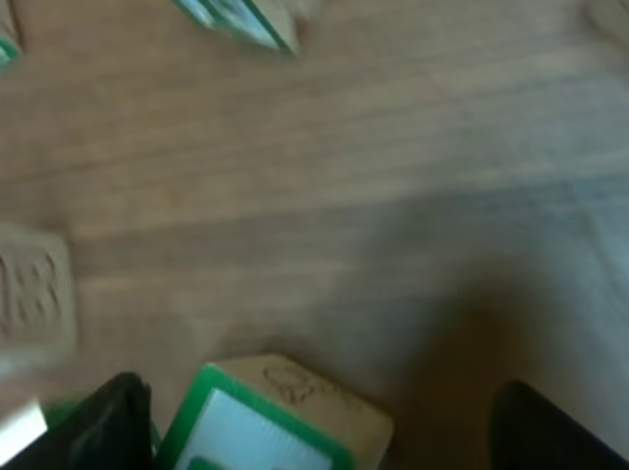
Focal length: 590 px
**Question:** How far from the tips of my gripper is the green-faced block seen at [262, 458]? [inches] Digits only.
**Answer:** 0.7

